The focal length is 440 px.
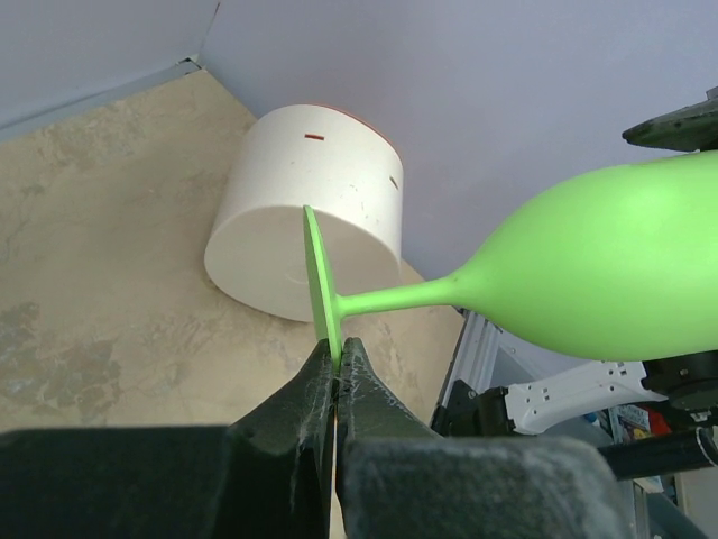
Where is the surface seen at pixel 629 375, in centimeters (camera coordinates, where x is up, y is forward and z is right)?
(-12.1, 51.2, 31.4)

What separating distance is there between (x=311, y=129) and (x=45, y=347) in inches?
14.62

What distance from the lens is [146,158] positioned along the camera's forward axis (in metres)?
0.64

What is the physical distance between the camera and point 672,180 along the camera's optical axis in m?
0.16

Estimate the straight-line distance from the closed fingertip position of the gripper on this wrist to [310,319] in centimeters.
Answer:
48.6

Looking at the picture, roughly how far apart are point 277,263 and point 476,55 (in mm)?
440

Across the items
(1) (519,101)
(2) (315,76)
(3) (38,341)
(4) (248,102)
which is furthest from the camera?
(4) (248,102)

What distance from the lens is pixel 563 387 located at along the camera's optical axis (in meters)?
0.60

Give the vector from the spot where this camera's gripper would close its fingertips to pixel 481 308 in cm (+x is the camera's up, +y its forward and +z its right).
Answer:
(1.2, 1.2, 5.1)

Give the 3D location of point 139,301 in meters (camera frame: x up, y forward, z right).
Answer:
(-0.035, 0.537, -0.279)

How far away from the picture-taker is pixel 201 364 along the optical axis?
1.789ft

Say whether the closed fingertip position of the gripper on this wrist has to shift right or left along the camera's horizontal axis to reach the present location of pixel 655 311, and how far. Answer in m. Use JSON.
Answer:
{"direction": "right", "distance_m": 0.106}

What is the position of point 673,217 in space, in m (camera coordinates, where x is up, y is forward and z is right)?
(0.019, 0.147, 0.105)

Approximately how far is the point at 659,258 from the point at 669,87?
1.964 ft

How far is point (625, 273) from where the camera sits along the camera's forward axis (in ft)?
0.47

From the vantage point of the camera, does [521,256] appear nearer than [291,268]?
Yes

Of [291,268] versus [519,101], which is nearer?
[291,268]

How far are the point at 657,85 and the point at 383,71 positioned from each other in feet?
1.32

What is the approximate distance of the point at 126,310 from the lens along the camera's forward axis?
1.712 feet

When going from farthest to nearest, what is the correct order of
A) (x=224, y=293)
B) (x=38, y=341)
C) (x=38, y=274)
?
(x=224, y=293)
(x=38, y=274)
(x=38, y=341)

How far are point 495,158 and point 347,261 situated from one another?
37.7 centimetres

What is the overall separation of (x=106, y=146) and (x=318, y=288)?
0.61 m

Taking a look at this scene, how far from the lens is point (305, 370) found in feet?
0.36

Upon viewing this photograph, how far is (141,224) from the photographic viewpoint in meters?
0.59

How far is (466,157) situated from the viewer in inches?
29.61

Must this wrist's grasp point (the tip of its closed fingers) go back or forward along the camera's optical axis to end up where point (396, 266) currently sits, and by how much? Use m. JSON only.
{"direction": "forward", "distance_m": 0.360}
